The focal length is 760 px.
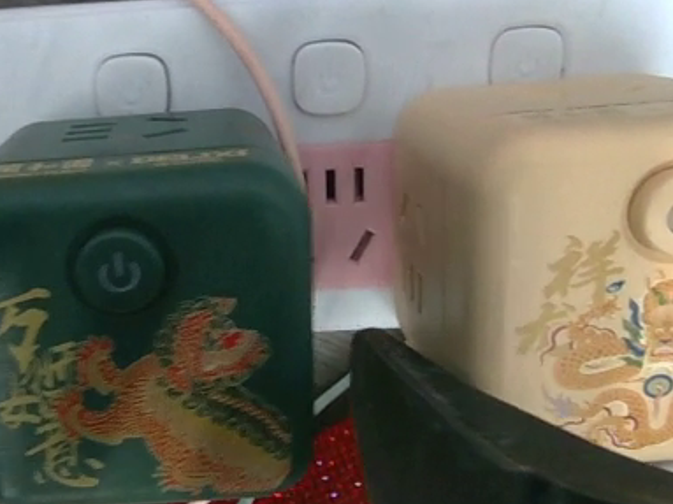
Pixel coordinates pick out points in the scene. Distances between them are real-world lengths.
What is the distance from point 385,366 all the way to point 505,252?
0.025m

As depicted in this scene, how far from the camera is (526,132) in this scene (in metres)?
0.118

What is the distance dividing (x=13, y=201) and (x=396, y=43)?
0.305 feet

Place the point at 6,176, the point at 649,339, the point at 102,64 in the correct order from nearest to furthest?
the point at 6,176 → the point at 649,339 → the point at 102,64

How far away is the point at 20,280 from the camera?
0.105 meters

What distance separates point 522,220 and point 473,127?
19mm

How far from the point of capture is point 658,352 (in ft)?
0.416

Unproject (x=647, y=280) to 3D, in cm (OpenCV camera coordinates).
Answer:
(4.5, 0.4, 12.3)

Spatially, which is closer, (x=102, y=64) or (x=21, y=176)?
(x=21, y=176)

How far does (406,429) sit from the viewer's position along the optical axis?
0.110m

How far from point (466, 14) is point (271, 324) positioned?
87mm

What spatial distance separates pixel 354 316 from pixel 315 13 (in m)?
0.069

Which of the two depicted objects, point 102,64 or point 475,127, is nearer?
point 475,127

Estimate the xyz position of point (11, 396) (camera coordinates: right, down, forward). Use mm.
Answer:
(-50, 22, 111)

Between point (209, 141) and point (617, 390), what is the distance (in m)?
0.075

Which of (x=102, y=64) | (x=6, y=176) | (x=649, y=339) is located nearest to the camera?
(x=6, y=176)

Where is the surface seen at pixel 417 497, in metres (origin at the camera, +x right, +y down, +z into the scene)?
(0.010, 0.033, 0.106)

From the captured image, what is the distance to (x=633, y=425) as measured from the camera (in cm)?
13.0

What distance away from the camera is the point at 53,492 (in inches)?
4.62

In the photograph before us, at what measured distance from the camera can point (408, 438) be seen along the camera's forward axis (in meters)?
0.110

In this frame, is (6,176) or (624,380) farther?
(624,380)

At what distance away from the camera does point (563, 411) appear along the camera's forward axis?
0.420 feet

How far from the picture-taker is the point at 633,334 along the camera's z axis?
125 mm
